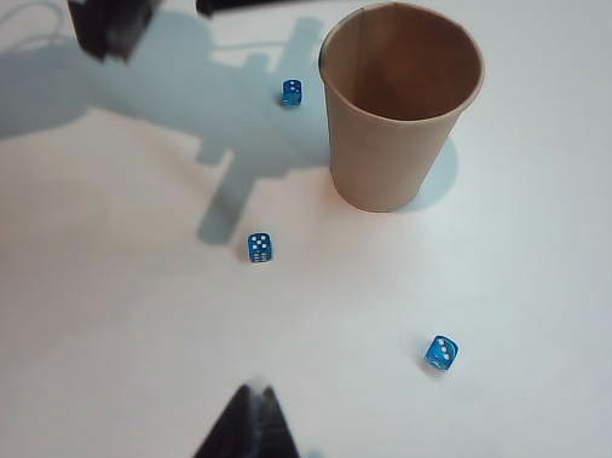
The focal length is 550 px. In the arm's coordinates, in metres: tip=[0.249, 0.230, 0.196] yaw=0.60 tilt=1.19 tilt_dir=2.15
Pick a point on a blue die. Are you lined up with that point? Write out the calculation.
Blue die: pixel (440, 353)
Spot straight below the gripper: below the picture
Gap right in the picture ≈ 0.075 m
Gap up in the picture ≈ 0.060 m
Picture right, in the arm's axes = (cos(yaw), sin(yaw)) = (cos(0.60), sin(0.60)) = (0.825, 0.565)
Picture up, in the arm's axes = (-sin(yaw), cos(yaw)) = (-0.565, 0.825)
Move = gap right × picture right + gap up × picture up = 0.075 × (0.825, 0.565) + 0.060 × (-0.565, 0.825) = (0.028, 0.092) m
New position = tip + move = (0.249, 0.230) + (0.028, 0.092) = (0.277, 0.322) m
Length of the move = √(0.028² + 0.092²) = 0.096 m
Lined up (within 0.02 m)? 0.096 ≥ 0.02, so no
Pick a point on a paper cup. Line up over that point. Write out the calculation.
Paper cup: pixel (400, 67)
Spot straight below the gripper: below the picture
Gap right in the picture ≈ 0.059 m
Gap up in the picture ≈ 0.195 m
Picture right, in the arm's axes = (cos(yaw), sin(yaw)) = (cos(0.60), sin(0.60)) = (0.825, 0.565)
Picture up, in the arm's axes = (-sin(yaw), cos(yaw)) = (-0.565, 0.825)
Move = gap right × picture right + gap up × picture up = 0.059 × (0.825, 0.565) + 0.195 × (-0.565, 0.825) = (-0.061, 0.194) m
New position = tip + move = (0.249, 0.230) + (-0.061, 0.194) = (0.188, 0.424) m
Length of the move = √((-0.061)² + 0.194²) = 0.203 m
Lined up before moving (within 0.02 m)? 0.203 ≥ 0.02, so no
